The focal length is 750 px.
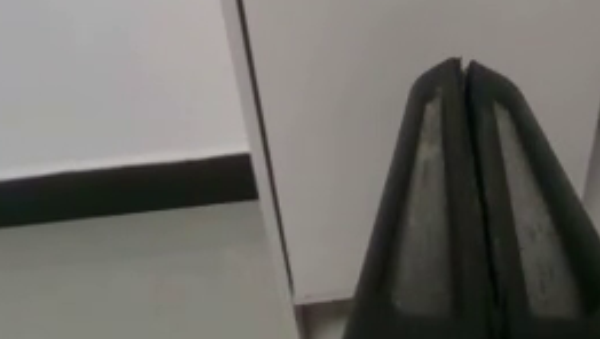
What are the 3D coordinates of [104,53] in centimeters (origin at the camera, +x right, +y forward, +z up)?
(-19.0, 77.0, 11.6)

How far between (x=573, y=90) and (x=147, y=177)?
524 millimetres

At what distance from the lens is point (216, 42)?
76.2 cm

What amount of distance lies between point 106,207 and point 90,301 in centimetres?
11.2

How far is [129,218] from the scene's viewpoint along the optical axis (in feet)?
2.939

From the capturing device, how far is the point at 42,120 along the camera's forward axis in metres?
0.823

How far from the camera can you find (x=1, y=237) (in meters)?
0.901

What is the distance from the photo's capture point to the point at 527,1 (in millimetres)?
431

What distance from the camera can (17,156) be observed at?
854 mm

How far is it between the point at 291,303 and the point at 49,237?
0.394m

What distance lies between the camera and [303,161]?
0.502m

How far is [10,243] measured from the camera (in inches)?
35.10

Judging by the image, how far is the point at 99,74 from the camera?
787 millimetres

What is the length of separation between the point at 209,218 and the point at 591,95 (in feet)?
1.658

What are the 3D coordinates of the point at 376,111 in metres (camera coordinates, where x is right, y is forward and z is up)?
(0.050, 0.479, 0.038)

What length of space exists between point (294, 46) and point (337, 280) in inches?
8.79

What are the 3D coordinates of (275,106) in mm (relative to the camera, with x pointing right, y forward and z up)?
(-13, 466, 39)
